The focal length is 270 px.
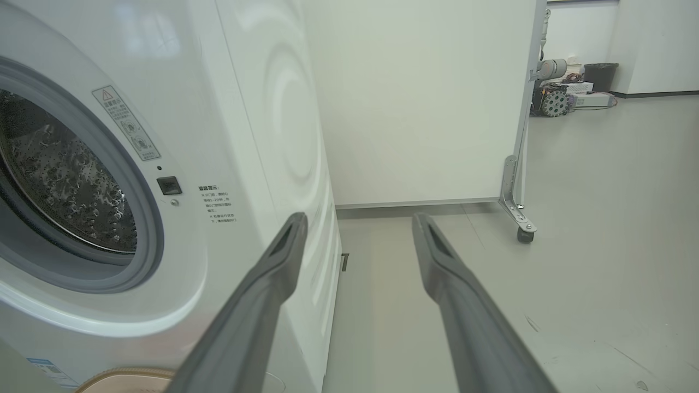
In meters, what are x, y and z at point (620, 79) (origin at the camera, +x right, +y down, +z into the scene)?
(2.509, -1.237, 2.273)

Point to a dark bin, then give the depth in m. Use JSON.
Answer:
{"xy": [600, 76], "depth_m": 2.319}

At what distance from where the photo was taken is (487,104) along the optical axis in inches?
31.05

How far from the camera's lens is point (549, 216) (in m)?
0.930

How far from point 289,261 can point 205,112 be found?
0.718 feet

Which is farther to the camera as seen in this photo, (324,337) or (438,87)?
(438,87)

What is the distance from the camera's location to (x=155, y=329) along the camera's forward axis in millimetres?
408

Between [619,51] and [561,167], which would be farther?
[619,51]

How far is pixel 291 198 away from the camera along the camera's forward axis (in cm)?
41.3

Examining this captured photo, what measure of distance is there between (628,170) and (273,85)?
1552mm

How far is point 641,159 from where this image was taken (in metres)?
1.192

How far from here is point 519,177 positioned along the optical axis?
0.896 meters

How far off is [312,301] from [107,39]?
16.79 inches

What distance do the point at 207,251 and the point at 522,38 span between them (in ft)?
2.996

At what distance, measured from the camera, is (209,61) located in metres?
0.227

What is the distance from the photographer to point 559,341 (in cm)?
54.5

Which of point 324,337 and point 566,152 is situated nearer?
point 324,337

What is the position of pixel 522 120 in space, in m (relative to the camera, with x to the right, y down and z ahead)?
(0.543, -0.292, 0.805)
